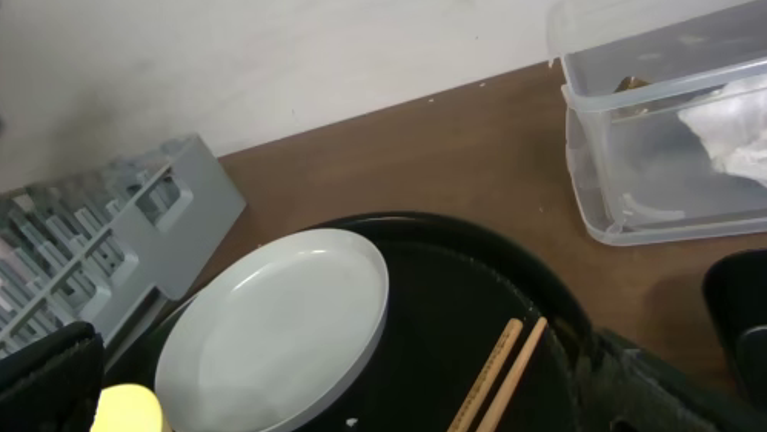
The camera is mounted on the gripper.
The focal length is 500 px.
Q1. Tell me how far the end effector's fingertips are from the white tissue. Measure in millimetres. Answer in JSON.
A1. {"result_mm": 278}

